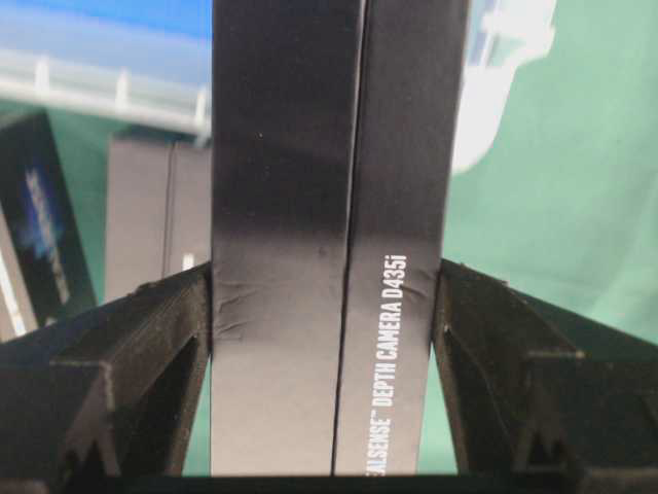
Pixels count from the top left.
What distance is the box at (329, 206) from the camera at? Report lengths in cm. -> approx. 13.3 cm
